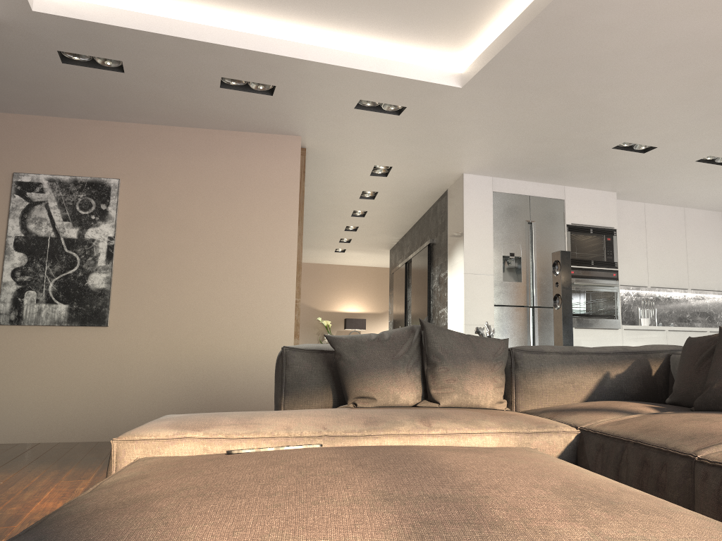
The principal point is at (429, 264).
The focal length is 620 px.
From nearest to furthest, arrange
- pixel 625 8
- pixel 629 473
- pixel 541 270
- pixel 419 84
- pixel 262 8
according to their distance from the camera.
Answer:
pixel 629 473 → pixel 625 8 → pixel 262 8 → pixel 419 84 → pixel 541 270

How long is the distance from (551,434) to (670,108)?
3360mm

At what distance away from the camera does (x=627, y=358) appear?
3070 millimetres

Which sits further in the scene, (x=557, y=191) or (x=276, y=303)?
(x=557, y=191)

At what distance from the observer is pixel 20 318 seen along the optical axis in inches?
182

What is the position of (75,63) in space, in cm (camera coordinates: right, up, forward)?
(-230, 131, 403)

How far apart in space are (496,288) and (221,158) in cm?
290

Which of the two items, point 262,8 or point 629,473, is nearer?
point 629,473

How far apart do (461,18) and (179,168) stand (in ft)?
8.71

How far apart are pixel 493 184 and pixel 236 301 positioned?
2884 mm

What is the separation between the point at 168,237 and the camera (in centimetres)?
495

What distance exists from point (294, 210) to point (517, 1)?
253 centimetres

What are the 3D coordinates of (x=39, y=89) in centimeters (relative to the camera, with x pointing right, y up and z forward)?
(-275, 124, 439)

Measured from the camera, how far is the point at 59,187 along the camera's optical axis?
15.8 ft

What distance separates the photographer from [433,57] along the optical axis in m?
4.29

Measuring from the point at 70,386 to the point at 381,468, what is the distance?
4.48 metres

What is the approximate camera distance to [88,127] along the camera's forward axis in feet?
16.2

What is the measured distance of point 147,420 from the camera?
15.5 ft

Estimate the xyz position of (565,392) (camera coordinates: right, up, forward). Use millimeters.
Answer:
(641, -603, 2928)

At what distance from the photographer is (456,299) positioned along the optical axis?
6.41 m

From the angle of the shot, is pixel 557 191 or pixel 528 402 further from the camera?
pixel 557 191

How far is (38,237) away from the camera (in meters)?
4.72

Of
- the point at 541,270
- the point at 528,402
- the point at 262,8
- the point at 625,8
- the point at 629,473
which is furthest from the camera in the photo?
the point at 541,270
